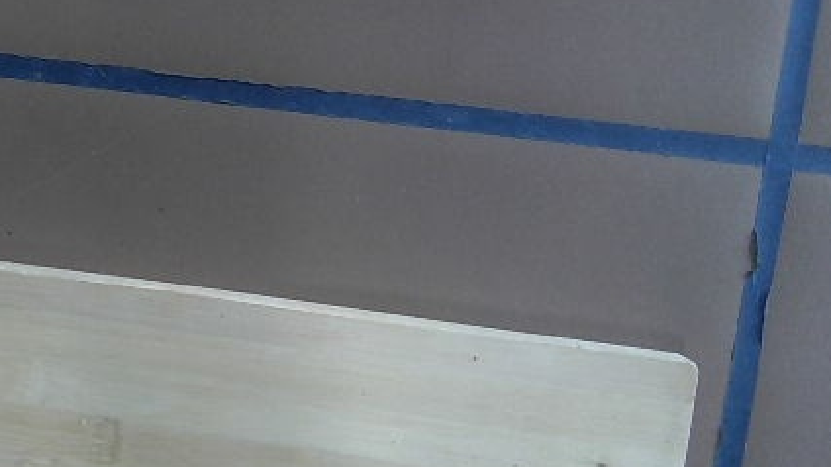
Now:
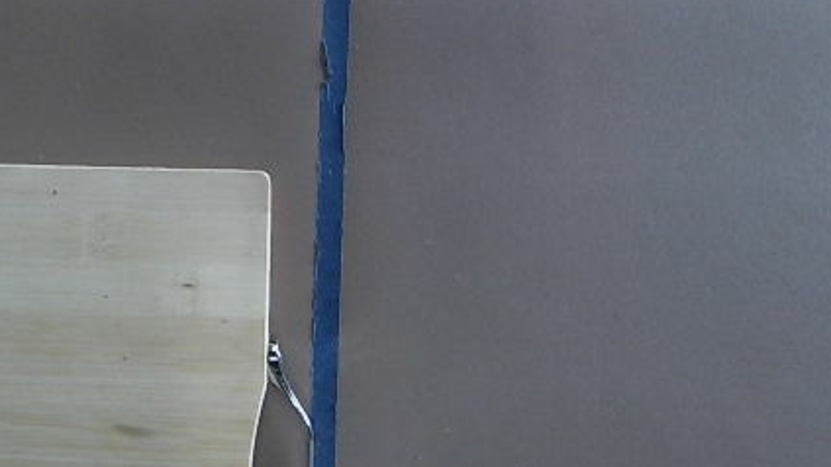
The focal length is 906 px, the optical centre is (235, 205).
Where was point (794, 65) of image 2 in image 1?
out of view
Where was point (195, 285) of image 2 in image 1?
[608, 466]
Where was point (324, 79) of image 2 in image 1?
[751, 267]
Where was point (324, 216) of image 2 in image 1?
[734, 404]
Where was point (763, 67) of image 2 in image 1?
out of view
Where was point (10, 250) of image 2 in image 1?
[422, 408]
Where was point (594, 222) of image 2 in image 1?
out of view
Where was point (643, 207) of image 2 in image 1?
out of view
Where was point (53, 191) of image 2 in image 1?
[471, 355]
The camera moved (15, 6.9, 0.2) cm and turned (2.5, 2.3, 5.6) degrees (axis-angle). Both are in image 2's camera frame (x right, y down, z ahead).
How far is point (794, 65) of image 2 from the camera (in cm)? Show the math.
Same point in image 1: out of view, so can't triangulate
Depth by eye ≈ 34.0 cm
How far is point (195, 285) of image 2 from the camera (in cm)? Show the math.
Same point in image 1: (608, 466)
Lens distortion: small
With the camera's turn undone = (608, 466) rotated by (-2.5, -2.3, -5.6) degrees = (596, 469)
Disparity in x = 596 - 195 = 401 px
Pixels from centre = 596 - 235 = 361 px
Depth = (focal length * move right - pixels from centre * move ahead) / disparity = (906 * 15 - 361 * 0.2) / 401 = (13590 - 72.2) / 401 = 13517.8 / 401 = 33.7 cm
